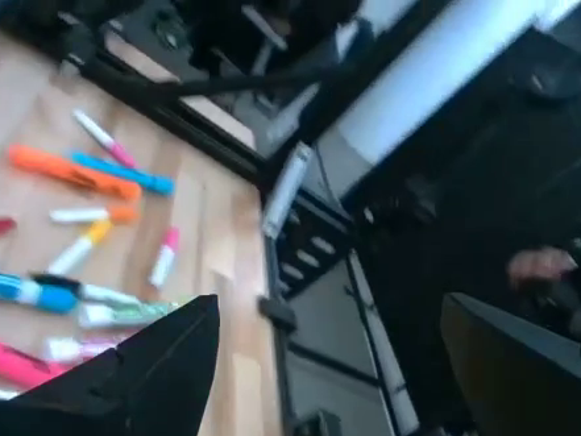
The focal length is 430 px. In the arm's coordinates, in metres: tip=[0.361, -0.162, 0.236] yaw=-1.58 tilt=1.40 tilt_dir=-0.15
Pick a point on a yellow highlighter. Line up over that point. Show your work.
Yellow highlighter: at (73, 256)
Going straight down, the gripper lands: below the picture
Offset right in the picture: about -0.073 m
Offset up in the picture: about 0.213 m
Picture right, in the arm's axes = (cos(yaw), sin(yaw)) = (cos(-1.58), sin(-1.58)) = (-0.009, -1.000)
Picture up, in the arm's axes = (-sin(yaw), cos(yaw)) = (1.000, -0.009)
Move = offset right * picture right + offset up * picture up = -0.073 * (-0.009, -1.000) + 0.213 * (1.000, -0.009) = (0.214, 0.071) m
Goal = tip + move = (0.361, -0.162) + (0.214, 0.071) = (0.575, -0.091) m
Length of the move = sqrt(0.214^2 + 0.071^2) = 0.225 m
Lined up before the move (within 0.02 m)? 0.225 >= 0.02, so no
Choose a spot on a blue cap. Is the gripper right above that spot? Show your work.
Blue cap: at (58, 300)
Going straight down, the gripper lands: below the picture
Offset right in the picture: about -0.061 m
Offset up in the picture: about 0.161 m
Picture right, in the arm's axes = (cos(yaw), sin(yaw)) = (cos(-1.58), sin(-1.58)) = (-0.009, -1.000)
Picture up, in the arm's axes = (-sin(yaw), cos(yaw)) = (1.000, -0.009)
Move = offset right * picture right + offset up * picture up = -0.061 * (-0.009, -1.000) + 0.161 * (1.000, -0.009) = (0.162, 0.060) m
Goal = tip + move = (0.361, -0.162) + (0.162, 0.060) = (0.523, -0.102) m
Length of the move = sqrt(0.162^2 + 0.060^2) = 0.173 m
Lined up (within 0.02 m)? 0.173 >= 0.02, so no
